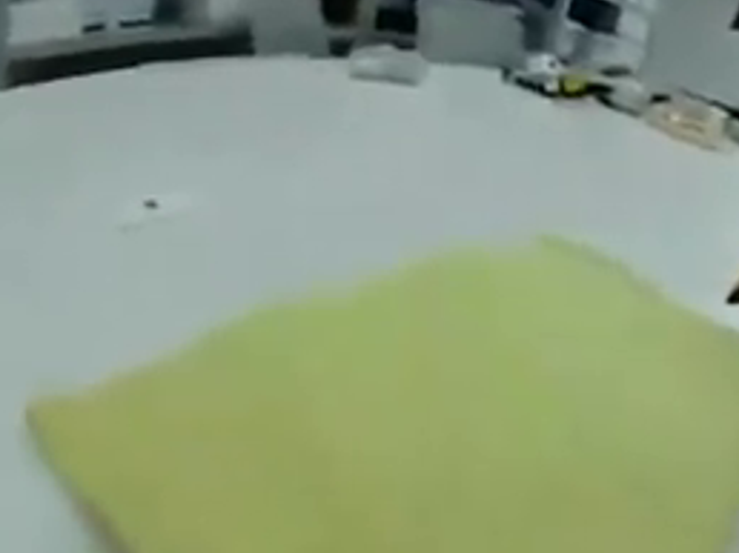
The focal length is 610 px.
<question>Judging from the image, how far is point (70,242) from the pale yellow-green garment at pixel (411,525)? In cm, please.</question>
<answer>27.5 cm</answer>
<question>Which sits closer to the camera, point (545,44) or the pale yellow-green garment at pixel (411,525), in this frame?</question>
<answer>the pale yellow-green garment at pixel (411,525)</answer>
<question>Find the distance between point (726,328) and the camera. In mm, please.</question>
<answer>379 mm</answer>
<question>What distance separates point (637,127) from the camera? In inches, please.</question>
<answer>46.5 in</answer>
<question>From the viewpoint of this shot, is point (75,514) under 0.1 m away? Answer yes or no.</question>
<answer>no</answer>
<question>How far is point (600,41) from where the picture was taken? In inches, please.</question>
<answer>161.9 in</answer>
